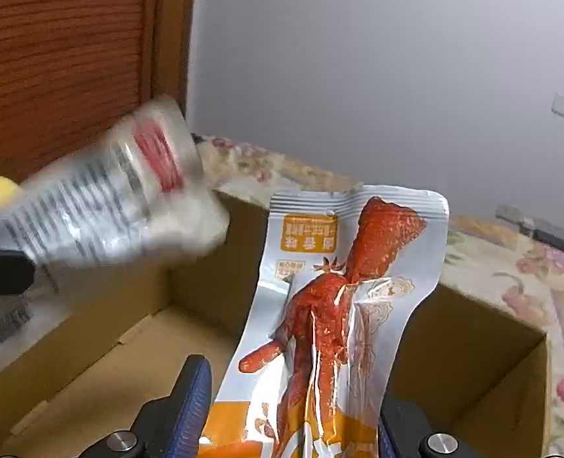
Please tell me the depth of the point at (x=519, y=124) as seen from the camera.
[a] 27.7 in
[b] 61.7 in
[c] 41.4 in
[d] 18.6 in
[b] 61.7 in
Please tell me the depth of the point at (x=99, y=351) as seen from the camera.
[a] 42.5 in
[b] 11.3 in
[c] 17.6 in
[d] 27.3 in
[b] 11.3 in
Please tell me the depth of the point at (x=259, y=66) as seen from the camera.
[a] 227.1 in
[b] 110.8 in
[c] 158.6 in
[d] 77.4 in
[d] 77.4 in
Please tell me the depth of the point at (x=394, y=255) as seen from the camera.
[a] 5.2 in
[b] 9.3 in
[a] 5.2 in
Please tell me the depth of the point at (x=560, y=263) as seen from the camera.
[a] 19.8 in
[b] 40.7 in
[b] 40.7 in
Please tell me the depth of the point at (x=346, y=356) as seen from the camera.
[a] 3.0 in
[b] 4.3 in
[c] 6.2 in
[b] 4.3 in
